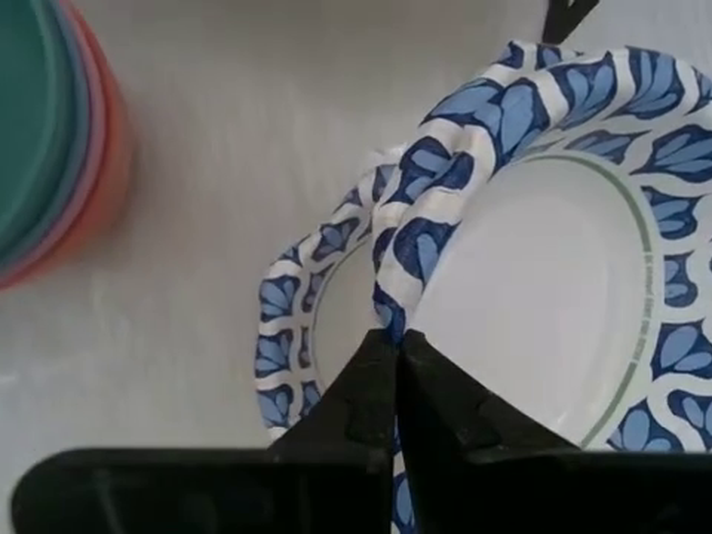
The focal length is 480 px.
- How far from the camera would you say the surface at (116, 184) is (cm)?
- 22.3 centimeters
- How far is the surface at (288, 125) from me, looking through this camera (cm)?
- 28.1 centimeters
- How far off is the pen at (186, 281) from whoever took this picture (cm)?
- not found
